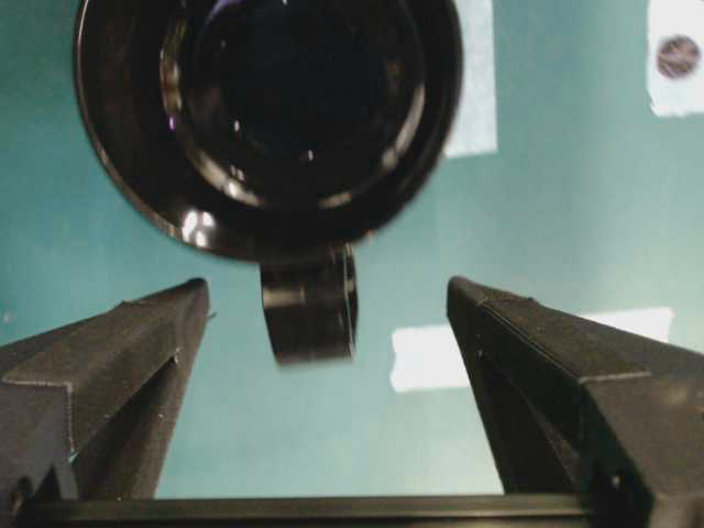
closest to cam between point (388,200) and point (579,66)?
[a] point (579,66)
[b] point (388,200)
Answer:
b
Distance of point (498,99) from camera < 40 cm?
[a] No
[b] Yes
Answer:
b
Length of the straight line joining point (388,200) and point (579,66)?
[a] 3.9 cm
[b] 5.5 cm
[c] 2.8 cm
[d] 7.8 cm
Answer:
d
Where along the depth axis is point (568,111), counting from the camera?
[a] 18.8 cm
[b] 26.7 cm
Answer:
a
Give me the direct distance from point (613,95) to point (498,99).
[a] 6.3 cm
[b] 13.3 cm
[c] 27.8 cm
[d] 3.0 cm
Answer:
d
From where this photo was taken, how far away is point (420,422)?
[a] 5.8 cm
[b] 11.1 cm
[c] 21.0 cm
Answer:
c
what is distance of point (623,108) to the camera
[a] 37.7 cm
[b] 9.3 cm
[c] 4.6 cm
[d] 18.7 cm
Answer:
d
